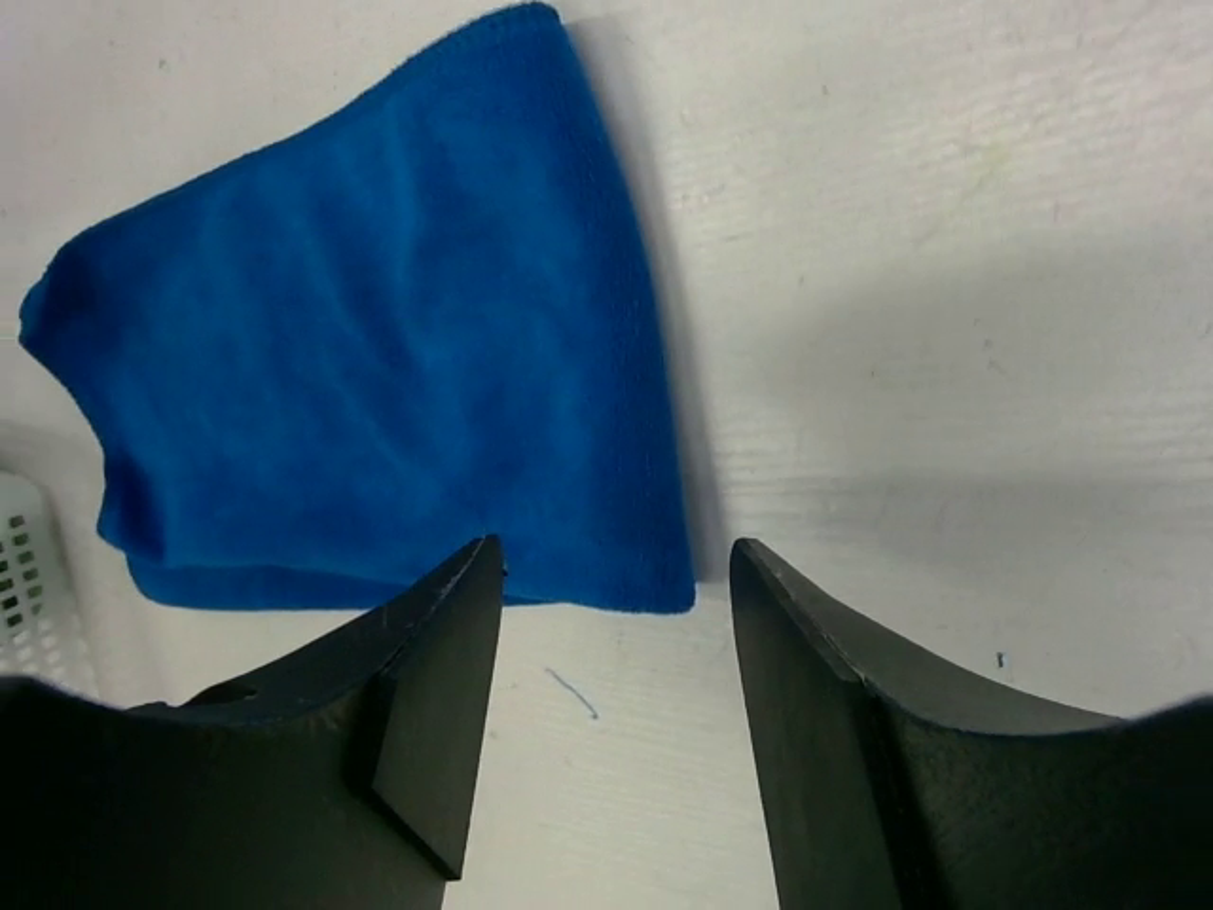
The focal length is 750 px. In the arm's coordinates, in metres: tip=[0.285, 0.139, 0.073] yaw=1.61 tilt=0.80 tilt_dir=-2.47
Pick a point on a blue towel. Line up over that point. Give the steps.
Blue towel: at (361, 351)
Where the gripper would land: (741, 481)
Error right in the image ~ -0.128 m
Error up in the image ~ 0.030 m
Image right, in the arm's axes = (cos(yaw), sin(yaw)) = (cos(1.61), sin(1.61)) = (-0.039, 0.999)
Image up, in the arm's axes = (-sin(yaw), cos(yaw)) = (-0.999, -0.039)
Move = error right * image right + error up * image up = -0.128 * (-0.039, 0.999) + 0.030 * (-0.999, -0.039) = (-0.025, -0.129) m
Goal = tip + move = (0.285, 0.139) + (-0.025, -0.129) = (0.260, 0.010) m
Length of the move = sqrt((-0.025)**2 + (-0.129)**2) = 0.131 m
Lined up before the move (within 0.02 m)? 0.131 >= 0.02, so no
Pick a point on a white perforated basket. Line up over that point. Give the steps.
White perforated basket: at (44, 643)
Where the gripper would land: (741, 481)
Error right in the image ~ -0.407 m
Error up in the image ~ -0.147 m
Image right, in the arm's axes = (cos(yaw), sin(yaw)) = (cos(1.61), sin(1.61)) = (-0.039, 0.999)
Image up, in the arm's axes = (-sin(yaw), cos(yaw)) = (-0.999, -0.039)
Move = error right * image right + error up * image up = -0.407 * (-0.039, 0.999) + (-0.147) * (-0.999, -0.039) = (0.163, -0.401) m
Goal = tip + move = (0.285, 0.139) + (0.163, -0.401) = (0.448, -0.262) m
Length of the move = sqrt(0.163**2 + (-0.401)**2) = 0.433 m
Lined up before the move (within 0.02 m)? 0.433 >= 0.02, so no
